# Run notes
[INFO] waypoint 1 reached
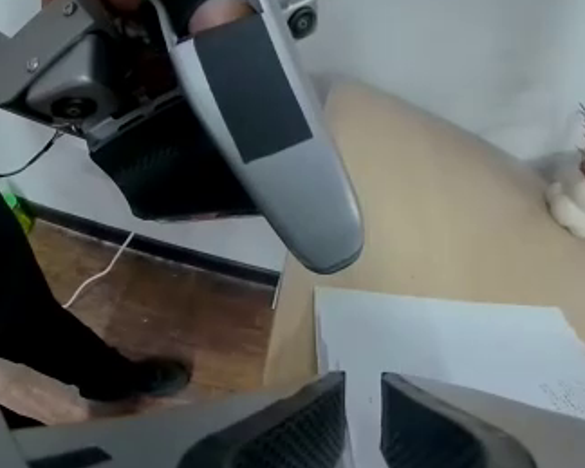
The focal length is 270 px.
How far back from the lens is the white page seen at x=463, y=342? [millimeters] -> 147 mm.
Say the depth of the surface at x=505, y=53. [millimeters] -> 303 mm.
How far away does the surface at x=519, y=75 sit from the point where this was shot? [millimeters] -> 317 mm.
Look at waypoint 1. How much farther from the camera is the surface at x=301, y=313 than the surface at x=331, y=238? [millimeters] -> 53 mm.
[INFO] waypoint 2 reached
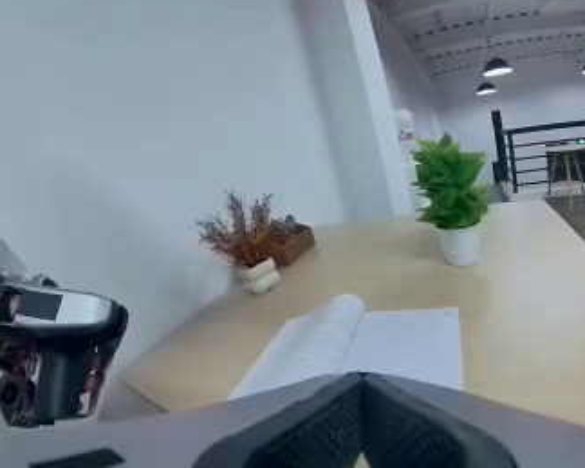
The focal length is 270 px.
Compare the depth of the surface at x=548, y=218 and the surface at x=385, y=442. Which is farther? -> The surface at x=548, y=218.
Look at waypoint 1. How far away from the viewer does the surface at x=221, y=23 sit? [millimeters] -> 83 mm.
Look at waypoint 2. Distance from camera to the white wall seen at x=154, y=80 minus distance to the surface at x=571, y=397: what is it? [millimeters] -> 596 mm.
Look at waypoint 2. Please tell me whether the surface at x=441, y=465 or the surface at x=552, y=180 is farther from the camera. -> The surface at x=552, y=180.
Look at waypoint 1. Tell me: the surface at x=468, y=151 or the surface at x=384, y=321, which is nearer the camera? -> The surface at x=384, y=321.
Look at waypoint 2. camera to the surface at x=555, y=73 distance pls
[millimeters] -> 3053 mm.
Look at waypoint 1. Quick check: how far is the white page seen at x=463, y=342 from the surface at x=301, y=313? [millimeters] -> 109 mm.
